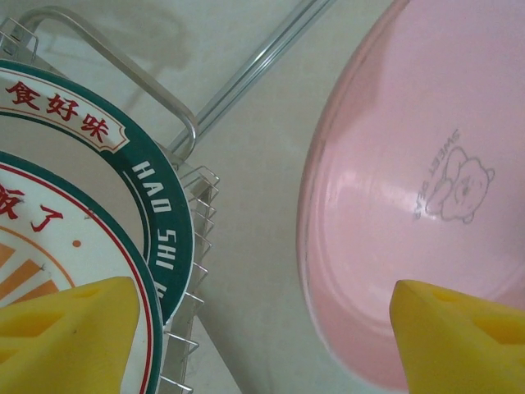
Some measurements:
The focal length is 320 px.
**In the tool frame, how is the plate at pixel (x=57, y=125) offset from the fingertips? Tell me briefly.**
It's 100mm left, 27mm up and 80mm forward.

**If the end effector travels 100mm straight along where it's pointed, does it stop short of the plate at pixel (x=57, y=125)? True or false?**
False

